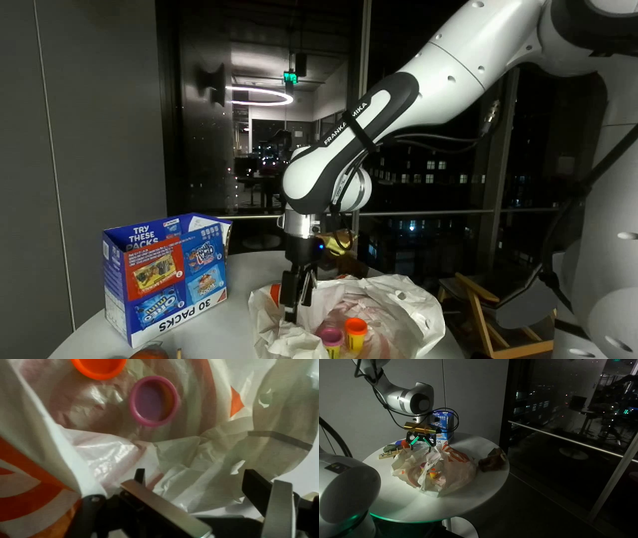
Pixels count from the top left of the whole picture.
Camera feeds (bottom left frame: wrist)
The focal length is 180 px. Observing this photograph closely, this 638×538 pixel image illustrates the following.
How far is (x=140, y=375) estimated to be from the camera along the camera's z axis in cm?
22.6

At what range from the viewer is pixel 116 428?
238mm

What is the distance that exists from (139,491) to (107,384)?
0.531ft

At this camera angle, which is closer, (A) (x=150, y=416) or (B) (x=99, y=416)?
(A) (x=150, y=416)

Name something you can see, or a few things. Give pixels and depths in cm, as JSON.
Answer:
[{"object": "purple-rimmed container", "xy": [153, 400], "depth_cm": 19.4}]

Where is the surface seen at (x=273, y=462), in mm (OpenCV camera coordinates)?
(93, 11, 151)

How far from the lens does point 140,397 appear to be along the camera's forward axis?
18.9 cm

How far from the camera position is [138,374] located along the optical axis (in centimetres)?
22.5

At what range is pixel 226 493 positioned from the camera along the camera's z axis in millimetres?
175

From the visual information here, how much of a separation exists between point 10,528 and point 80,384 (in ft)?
0.573

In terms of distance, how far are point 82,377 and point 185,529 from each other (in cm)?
20.7

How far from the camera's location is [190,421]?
255 mm

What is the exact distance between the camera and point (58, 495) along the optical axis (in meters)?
0.211

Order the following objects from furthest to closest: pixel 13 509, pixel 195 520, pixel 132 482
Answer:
pixel 13 509 → pixel 132 482 → pixel 195 520

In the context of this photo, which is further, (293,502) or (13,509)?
(13,509)

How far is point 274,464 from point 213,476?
0.053 metres

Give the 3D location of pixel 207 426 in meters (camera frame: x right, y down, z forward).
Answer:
(0.067, -0.033, 0.262)

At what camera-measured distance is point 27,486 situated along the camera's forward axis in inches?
7.97
